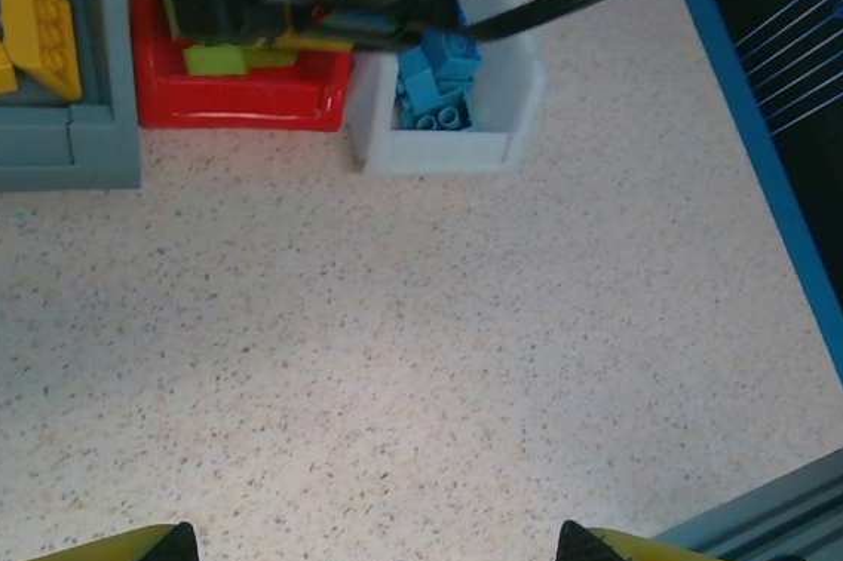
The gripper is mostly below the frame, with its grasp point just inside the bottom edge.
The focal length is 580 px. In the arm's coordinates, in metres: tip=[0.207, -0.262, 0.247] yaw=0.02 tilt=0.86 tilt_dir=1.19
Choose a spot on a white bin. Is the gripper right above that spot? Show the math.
White bin: pixel (445, 146)
Going straight down, the gripper lands at: (193, 533)
Error right in the picture ≈ 0.130 m
Error up in the picture ≈ 0.241 m
Picture right, in the arm's axes = (cos(yaw), sin(yaw)) = (cos(0.02), sin(0.02)) = (1.000, 0.020)
Picture up, in the arm's axes = (-sin(yaw), cos(yaw)) = (-0.020, 1.000)
Move = error right · picture right + error up · picture up = 0.130 · (1.000, 0.020) + 0.241 · (-0.020, 1.000) = (0.125, 0.244) m
New position = tip + move = (0.207, -0.262) + (0.125, 0.244) = (0.332, -0.018) m
Distance to move = √(0.125² + 0.244²) = 0.274 m
Lined up (within 0.02 m)? 0.274 ≥ 0.02, so no
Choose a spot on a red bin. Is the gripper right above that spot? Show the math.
Red bin: pixel (245, 101)
Going straight down, the gripper lands at: (193, 533)
Error right in the picture ≈ 0.001 m
Error up in the picture ≈ 0.238 m
Picture right, in the arm's axes = (cos(yaw), sin(yaw)) = (cos(0.02), sin(0.02)) = (1.000, 0.020)
Picture up, in the arm's axes = (-sin(yaw), cos(yaw)) = (-0.020, 1.000)
Move = error right · picture right + error up · picture up = 0.001 · (1.000, 0.020) + 0.238 · (-0.020, 1.000) = (-0.004, 0.238) m
New position = tip + move = (0.207, -0.262) + (-0.004, 0.238) = (0.203, -0.024) m
Distance to move = √((-0.004)² + 0.238²) = 0.238 m
Lined up (within 0.02 m)? 0.238 ≥ 0.02, so no
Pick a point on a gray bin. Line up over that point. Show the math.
Gray bin: pixel (15, 146)
Going straight down, the gripper lands at: (193, 533)
Error right in the picture ≈ -0.103 m
Error up in the picture ≈ 0.170 m
Picture right, in the arm's axes = (cos(yaw), sin(yaw)) = (cos(0.02), sin(0.02)) = (1.000, 0.020)
Picture up, in the arm's axes = (-sin(yaw), cos(yaw)) = (-0.020, 1.000)
Move = error right · picture right + error up · picture up = -0.103 · (1.000, 0.020) + 0.170 · (-0.020, 1.000) = (-0.106, 0.168) m
New position = tip + move = (0.207, -0.262) + (-0.106, 0.168) = (0.101, -0.094) m
Distance to move = √((-0.106)² + 0.168²) = 0.199 m
Lined up before moving (within 0.02 m)? 0.199 ≥ 0.02, so no
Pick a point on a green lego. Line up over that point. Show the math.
Green lego: pixel (214, 58)
Going straight down, the gripper lands at: (193, 533)
Error right in the picture ≈ -0.019 m (as if seen from straight overhead; perspective puts the point's pixel right of the landing spot)
Error up in the picture ≈ 0.262 m
Picture right, in the arm's axes = (cos(yaw), sin(yaw)) = (cos(0.02), sin(0.02)) = (1.000, 0.020)
Picture up, in the arm's axes = (-sin(yaw), cos(yaw)) = (-0.020, 1.000)
Move = error right · picture right + error up · picture up = -0.019 · (1.000, 0.020) + 0.262 · (-0.020, 1.000) = (-0.024, 0.262) m
New position = tip + move = (0.207, -0.262) + (-0.024, 0.262) = (0.183, 0.000) m
Distance to move = √((-0.024)² + 0.262²) = 0.263 m
Lined up before moving (within 0.02 m)? 0.263 ≥ 0.02, so no
